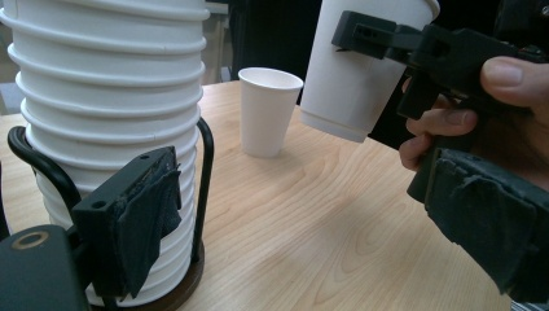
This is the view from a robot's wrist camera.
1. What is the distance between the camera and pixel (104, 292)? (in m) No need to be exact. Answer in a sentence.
As far as I can tell, pixel (104, 292) is 0.07 m from the camera.
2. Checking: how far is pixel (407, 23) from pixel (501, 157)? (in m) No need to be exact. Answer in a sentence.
A straight line from pixel (407, 23) to pixel (501, 157) would be 0.11 m long.
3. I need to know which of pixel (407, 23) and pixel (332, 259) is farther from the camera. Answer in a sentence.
When pixel (407, 23) and pixel (332, 259) are compared by camera distance, the farther is pixel (332, 259).
